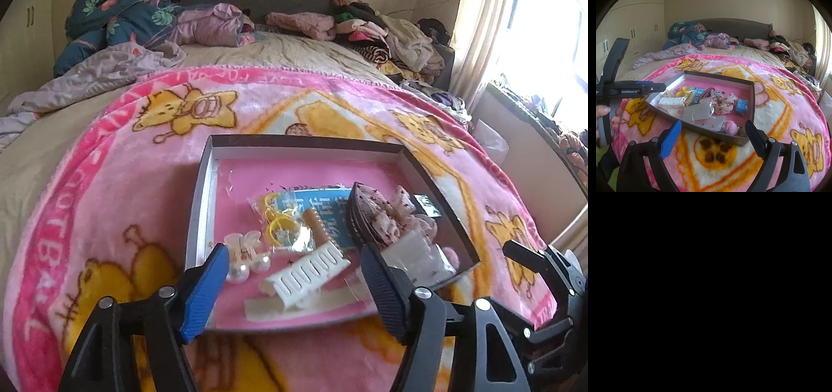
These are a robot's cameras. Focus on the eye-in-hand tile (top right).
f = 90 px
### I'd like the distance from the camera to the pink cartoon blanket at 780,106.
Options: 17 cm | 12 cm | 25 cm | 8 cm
25 cm

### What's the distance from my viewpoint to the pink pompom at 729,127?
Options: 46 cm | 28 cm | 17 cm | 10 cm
17 cm

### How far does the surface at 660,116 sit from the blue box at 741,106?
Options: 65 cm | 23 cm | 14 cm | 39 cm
23 cm

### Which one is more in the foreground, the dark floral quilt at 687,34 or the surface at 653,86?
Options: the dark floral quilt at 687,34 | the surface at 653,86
the surface at 653,86

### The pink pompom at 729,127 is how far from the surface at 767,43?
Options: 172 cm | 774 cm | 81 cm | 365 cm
172 cm

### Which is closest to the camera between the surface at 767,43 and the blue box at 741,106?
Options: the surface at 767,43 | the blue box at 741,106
the blue box at 741,106

